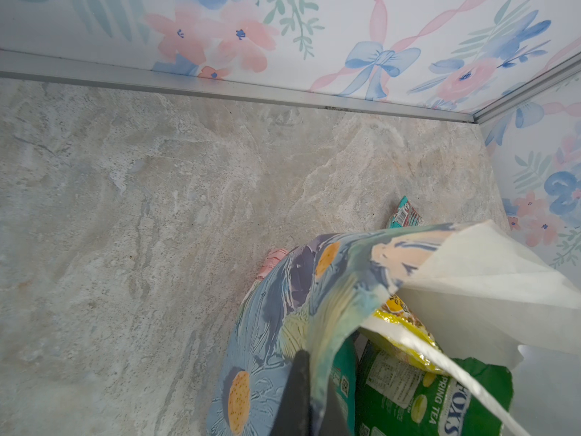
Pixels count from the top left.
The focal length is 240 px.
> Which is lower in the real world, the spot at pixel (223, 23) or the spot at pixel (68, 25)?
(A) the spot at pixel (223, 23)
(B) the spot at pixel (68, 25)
(B) the spot at pixel (68, 25)
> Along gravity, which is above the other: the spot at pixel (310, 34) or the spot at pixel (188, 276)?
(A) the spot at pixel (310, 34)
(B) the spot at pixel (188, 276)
(A) the spot at pixel (310, 34)
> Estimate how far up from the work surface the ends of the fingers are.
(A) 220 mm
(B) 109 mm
(A) 220 mm
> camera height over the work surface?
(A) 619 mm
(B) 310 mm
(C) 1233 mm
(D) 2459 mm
(B) 310 mm
